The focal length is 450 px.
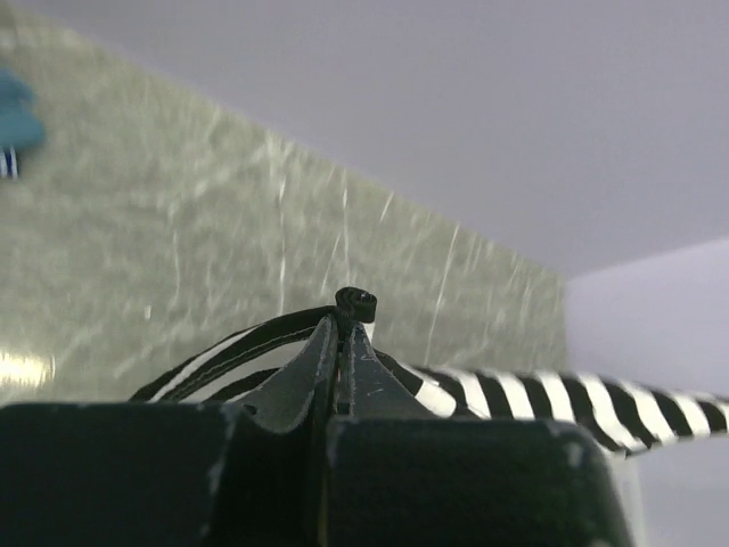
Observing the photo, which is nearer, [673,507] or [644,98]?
[644,98]

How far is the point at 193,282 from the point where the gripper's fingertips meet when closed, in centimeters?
37.9

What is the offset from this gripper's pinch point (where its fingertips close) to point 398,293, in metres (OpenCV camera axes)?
(0.058, 0.007, 0.511)

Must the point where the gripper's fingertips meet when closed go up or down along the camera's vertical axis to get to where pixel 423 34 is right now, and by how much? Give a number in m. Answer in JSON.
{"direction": "up", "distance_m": 0.261}

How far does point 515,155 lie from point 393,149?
167 mm

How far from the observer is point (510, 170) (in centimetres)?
63.8

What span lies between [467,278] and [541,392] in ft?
1.650

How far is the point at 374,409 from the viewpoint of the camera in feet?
0.253

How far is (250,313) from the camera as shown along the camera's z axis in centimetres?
51.4

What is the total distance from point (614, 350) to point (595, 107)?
528mm

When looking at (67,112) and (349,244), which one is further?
(349,244)

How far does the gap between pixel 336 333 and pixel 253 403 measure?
0.054 metres

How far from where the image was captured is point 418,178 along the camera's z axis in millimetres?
673

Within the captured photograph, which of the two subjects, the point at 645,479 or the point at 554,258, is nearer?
the point at 645,479

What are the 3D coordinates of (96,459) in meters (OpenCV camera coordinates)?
(-0.019, 0.013, 0.031)

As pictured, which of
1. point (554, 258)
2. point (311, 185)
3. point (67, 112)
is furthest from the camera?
point (554, 258)

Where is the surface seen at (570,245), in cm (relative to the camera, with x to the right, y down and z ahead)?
(38.9, -5.8, 83.3)

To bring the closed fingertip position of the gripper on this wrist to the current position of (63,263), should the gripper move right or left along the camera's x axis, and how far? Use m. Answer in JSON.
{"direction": "left", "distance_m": 0.275}

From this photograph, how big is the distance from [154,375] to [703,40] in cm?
62.3

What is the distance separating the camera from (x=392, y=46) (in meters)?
0.462

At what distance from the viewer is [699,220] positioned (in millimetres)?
715

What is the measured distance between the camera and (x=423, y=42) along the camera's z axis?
45.6 cm

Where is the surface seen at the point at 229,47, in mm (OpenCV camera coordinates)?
(-145, -249, 481)

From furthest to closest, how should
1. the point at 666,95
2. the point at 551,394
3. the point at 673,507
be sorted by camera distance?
the point at 673,507 → the point at 666,95 → the point at 551,394

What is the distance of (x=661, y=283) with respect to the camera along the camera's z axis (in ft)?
2.693

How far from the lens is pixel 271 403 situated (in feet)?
0.261

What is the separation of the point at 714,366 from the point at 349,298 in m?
0.822
